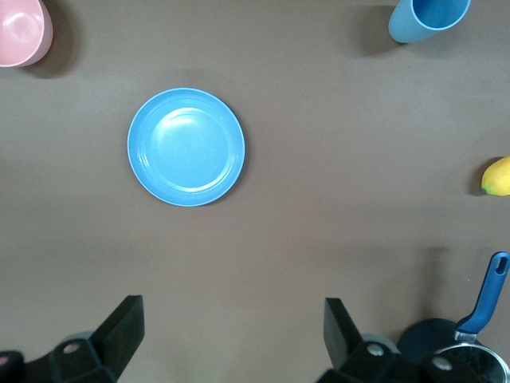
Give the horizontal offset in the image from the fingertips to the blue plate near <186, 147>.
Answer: It comes to 4.3 in to the left.
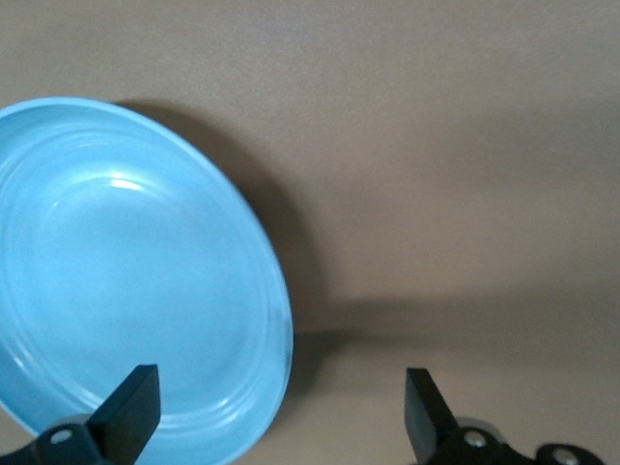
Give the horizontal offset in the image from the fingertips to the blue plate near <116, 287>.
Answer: It comes to 3.6 in to the left.
